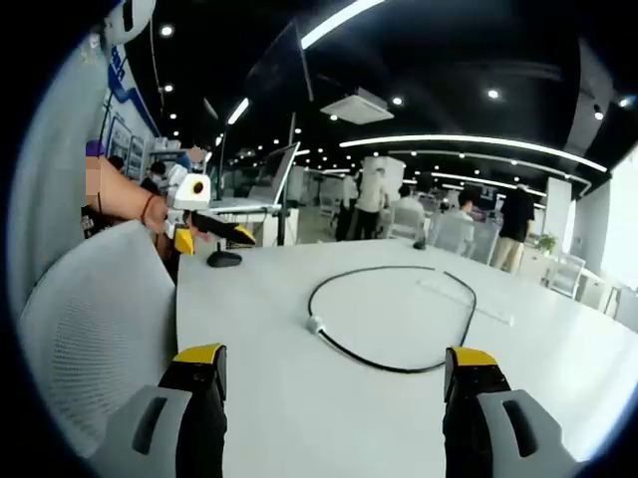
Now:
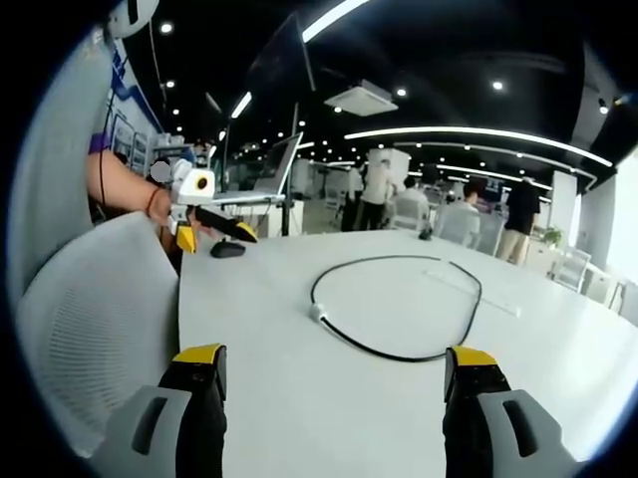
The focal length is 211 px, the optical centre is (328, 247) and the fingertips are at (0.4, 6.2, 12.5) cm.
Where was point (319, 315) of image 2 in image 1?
[316, 328]
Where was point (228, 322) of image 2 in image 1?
[226, 332]
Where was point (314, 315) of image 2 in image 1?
[311, 327]
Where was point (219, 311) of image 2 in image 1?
[217, 321]
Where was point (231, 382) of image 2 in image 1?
[231, 385]
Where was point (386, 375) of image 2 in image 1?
[383, 385]
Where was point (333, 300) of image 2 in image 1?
[330, 311]
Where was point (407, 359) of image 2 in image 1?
[403, 371]
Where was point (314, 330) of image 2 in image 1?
[311, 341]
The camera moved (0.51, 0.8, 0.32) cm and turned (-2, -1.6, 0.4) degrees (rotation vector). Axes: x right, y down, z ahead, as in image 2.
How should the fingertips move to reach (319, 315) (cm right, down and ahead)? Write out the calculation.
Same point in image 1: (316, 328)
Lens distortion: small
Corrected for the turn = (316, 328) rotated by (2, 1.6, -0.4) degrees = (323, 320)
Shift in y = 320 − 315 = 5 px, too small to triangulate
Depth ≈ 30.3 cm
Right of the camera ≈ -1.4 cm
Down from the camera ≈ 10.1 cm
Offset = (right, down, depth) − fingertips = (-1.4, 10.1, 30.3) − (0.4, 6.2, 12.5) = (-1.8, 3.9, 17.8) cm
Would closing now pinch that exact spot? no
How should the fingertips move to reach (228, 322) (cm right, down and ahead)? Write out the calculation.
Same point in image 1: (226, 332)
Lens distortion: too large to triangulate
Depth ≈ 27.1 cm
Right of the camera ≈ -14.7 cm
Down from the camera ≈ 10.9 cm
Offset = (right, down, depth) − fingertips = (-14.7, 10.9, 27.1) − (0.4, 6.2, 12.5) = (-15.1, 4.7, 14.6) cm
Would closing now pinch that exact spot? no
